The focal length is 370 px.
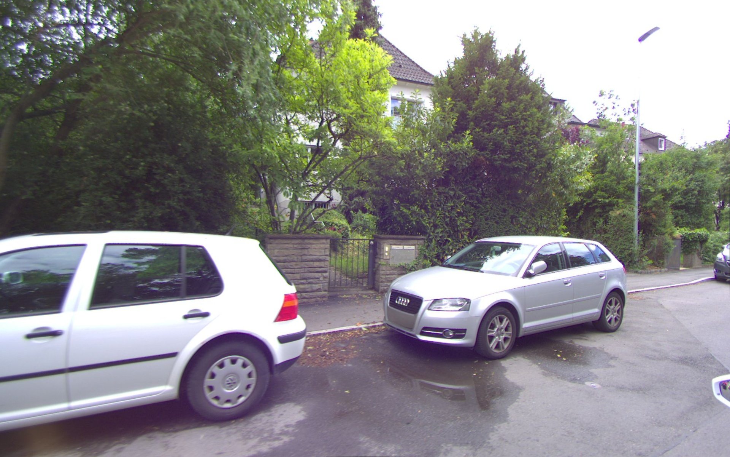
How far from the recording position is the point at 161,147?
584cm

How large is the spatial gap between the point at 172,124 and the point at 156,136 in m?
0.30

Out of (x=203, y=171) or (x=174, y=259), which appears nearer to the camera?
(x=174, y=259)

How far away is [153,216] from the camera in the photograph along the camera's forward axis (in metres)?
6.02

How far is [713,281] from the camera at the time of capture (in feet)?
36.8

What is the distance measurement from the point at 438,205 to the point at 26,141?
24.4ft

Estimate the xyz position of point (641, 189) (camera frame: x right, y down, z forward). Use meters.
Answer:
(10.69, -1.56, 14.61)

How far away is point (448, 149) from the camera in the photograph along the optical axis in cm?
853

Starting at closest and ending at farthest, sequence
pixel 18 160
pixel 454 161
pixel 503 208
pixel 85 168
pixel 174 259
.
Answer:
pixel 174 259, pixel 85 168, pixel 18 160, pixel 454 161, pixel 503 208

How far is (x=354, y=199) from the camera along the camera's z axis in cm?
1543

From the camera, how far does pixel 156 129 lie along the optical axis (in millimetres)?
5999

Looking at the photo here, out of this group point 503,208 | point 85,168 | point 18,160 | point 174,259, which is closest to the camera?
point 174,259

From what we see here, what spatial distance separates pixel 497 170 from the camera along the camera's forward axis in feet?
31.8

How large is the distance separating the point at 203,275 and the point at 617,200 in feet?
48.2

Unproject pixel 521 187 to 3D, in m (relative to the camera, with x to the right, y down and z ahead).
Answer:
(3.91, -1.06, 9.54)

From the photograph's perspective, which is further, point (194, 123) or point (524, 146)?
point (524, 146)

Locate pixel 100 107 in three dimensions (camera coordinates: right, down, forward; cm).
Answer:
(-380, -169, 532)

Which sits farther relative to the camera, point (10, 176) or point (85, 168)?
point (10, 176)

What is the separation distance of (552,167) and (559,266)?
5.20 m

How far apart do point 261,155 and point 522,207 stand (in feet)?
22.8

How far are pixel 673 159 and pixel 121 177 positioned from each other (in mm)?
27421

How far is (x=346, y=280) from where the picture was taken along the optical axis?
8426 mm

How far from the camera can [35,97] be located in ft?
19.0
